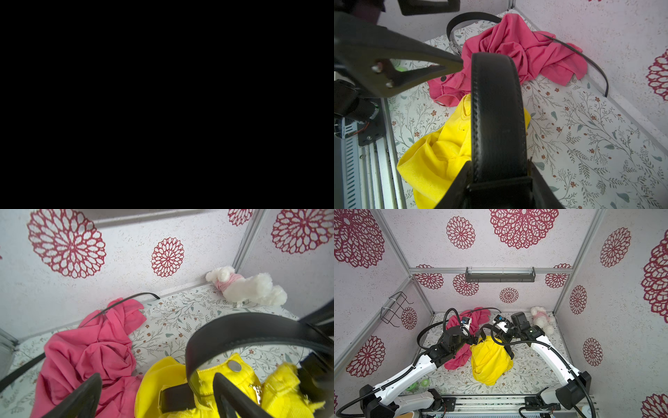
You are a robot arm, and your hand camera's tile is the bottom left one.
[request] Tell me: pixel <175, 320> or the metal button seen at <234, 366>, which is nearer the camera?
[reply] The metal button seen at <234, 366>.
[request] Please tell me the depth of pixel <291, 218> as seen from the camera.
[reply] 45.1 cm.
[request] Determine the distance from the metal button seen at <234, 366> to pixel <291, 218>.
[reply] 63.5 cm.
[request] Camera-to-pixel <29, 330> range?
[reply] 51.3 cm.
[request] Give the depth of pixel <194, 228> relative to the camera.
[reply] 47.9 cm.
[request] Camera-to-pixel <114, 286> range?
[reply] 52.7 cm.
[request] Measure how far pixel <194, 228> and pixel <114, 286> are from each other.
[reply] 40.9 cm.
